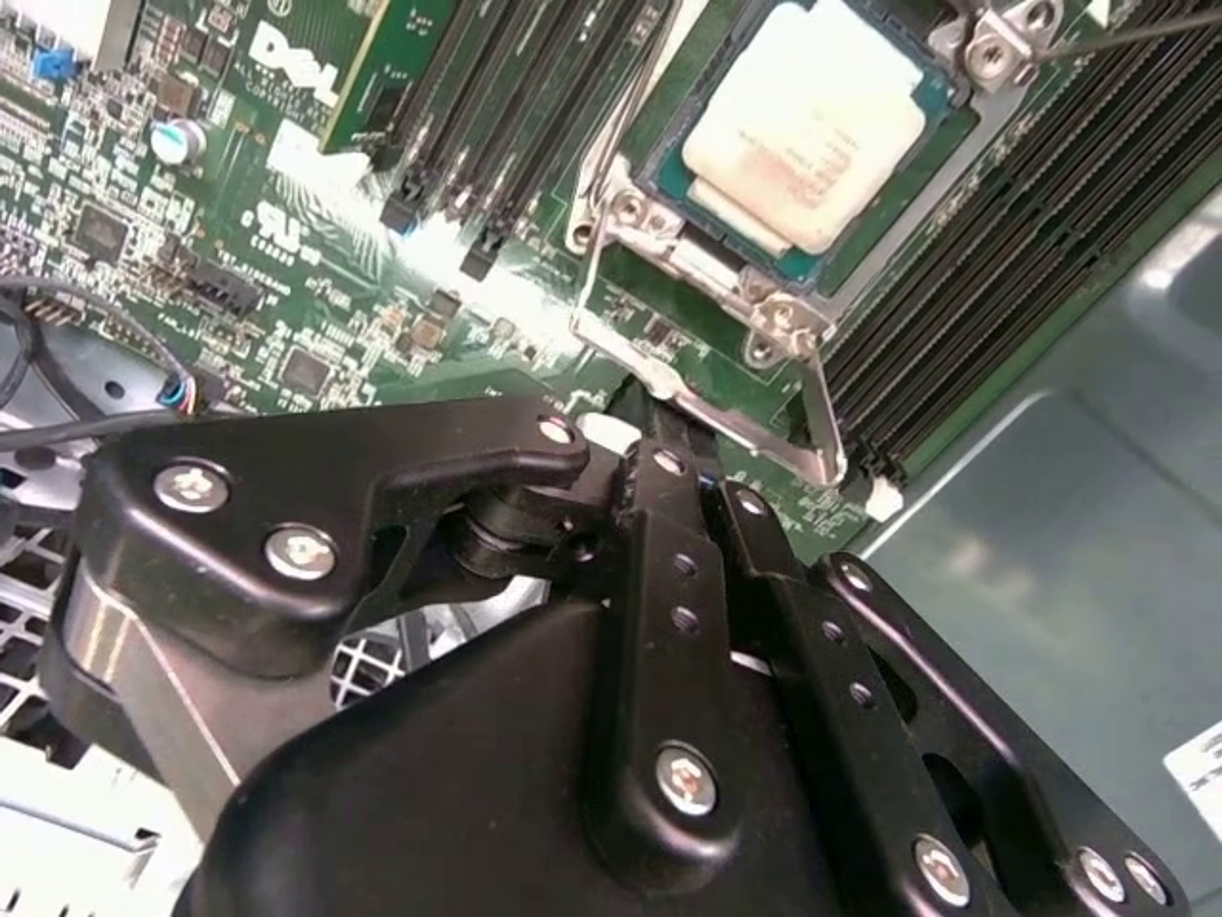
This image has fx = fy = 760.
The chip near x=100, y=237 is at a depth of nineteen centimetres.
